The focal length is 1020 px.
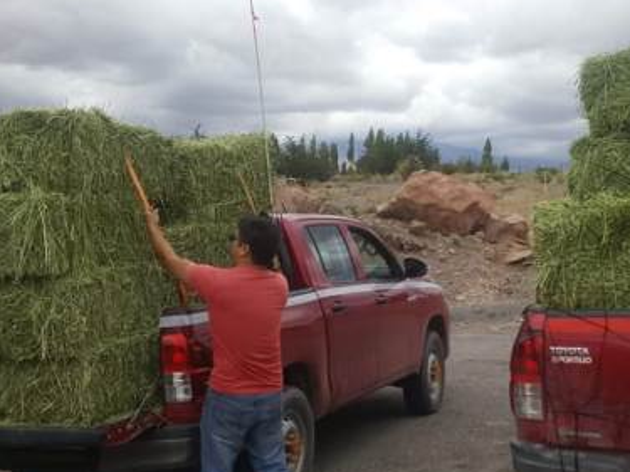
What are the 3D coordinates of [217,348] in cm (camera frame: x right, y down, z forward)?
(-47, 55, 507)

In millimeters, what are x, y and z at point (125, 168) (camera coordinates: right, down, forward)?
(-1002, -355, 5633)

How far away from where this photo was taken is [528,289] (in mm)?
18160

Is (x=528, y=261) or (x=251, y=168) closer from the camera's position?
(x=251, y=168)

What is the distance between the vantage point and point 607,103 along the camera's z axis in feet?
18.4

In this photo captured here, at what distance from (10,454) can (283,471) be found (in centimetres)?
138

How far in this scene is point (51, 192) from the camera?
525 centimetres

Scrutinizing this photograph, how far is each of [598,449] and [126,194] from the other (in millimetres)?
2847

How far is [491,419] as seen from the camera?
27.5 feet

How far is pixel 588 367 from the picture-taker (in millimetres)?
4233

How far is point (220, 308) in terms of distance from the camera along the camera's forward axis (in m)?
5.06

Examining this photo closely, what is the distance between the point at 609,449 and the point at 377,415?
182 inches

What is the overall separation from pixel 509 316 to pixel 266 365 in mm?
11507

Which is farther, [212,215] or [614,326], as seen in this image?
[212,215]

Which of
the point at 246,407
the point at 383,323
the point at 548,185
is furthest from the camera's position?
the point at 548,185

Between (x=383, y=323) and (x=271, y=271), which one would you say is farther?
(x=383, y=323)

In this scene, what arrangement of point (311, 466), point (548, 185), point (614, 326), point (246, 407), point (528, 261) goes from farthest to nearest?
point (548, 185), point (528, 261), point (311, 466), point (246, 407), point (614, 326)

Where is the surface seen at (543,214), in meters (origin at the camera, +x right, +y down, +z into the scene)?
(1.11, -0.11, 4.92)

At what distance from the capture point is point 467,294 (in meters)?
18.0

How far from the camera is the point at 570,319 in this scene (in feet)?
14.2

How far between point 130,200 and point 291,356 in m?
1.29

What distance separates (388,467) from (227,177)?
89.4 inches

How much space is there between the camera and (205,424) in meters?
5.13
